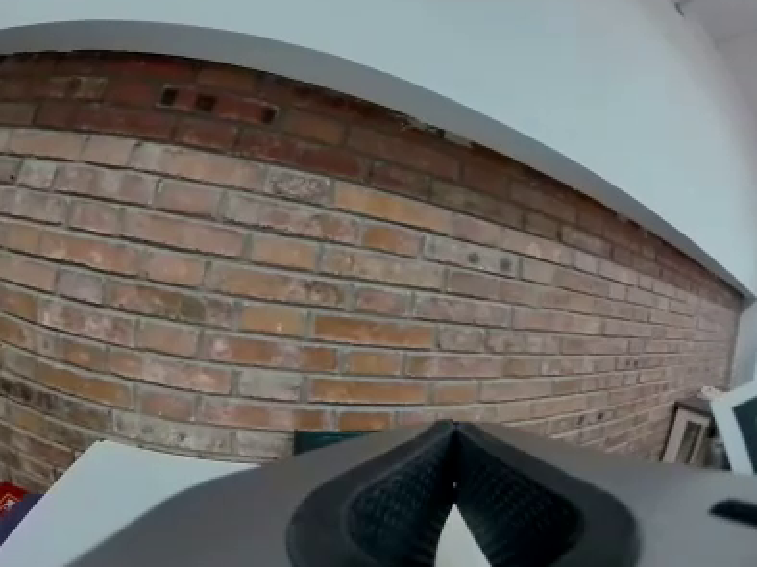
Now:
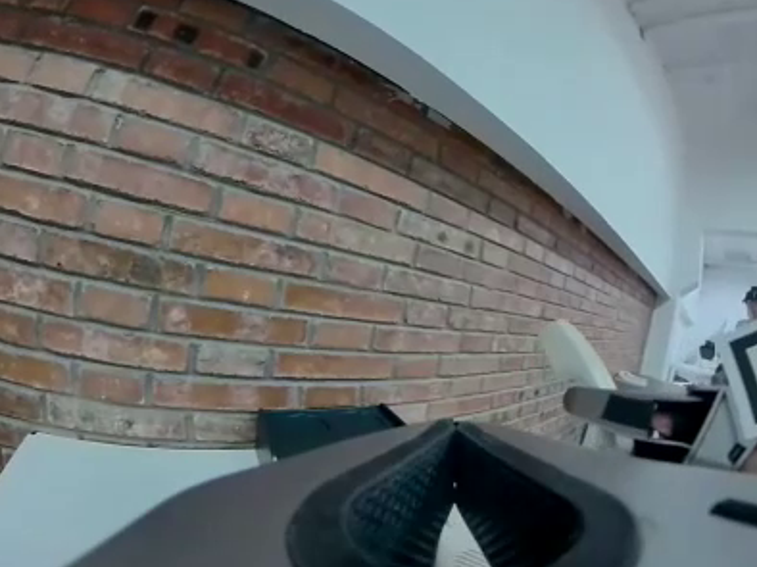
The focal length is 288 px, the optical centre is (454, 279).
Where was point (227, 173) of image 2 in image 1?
[255, 221]
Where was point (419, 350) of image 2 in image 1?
[456, 376]
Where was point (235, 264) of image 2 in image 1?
[268, 300]
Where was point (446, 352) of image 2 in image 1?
[487, 377]
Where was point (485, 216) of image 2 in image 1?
[521, 231]
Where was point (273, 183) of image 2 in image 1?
[297, 225]
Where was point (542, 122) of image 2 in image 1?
[568, 123]
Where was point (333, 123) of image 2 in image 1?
[348, 162]
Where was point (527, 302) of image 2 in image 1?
[581, 319]
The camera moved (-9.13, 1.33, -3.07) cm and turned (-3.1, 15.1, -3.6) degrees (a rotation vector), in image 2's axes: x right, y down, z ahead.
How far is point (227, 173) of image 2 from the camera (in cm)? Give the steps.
Same point in image 1: (255, 221)
Lens distortion: too large to triangulate
Estimated depth ≈ 35.3 cm
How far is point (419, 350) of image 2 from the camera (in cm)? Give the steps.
Same point in image 1: (456, 376)
Lens distortion: small
Without the rotation = (456, 376) rotated by (3.1, -15.1, 3.6) degrees = (373, 360)
Shift in x = 373 - 419 = -46 px
Pixels from centre = 373 - 454 = -81 px
Depth = (focal length · move right - pixels from centre · move ahead) / shift = (288 · (-9.13) - (-81) · (-3.07)) / (-46) = (-2629.44 - 248.67) / (-46) = -2878.11 / (-46) = 62.6 cm
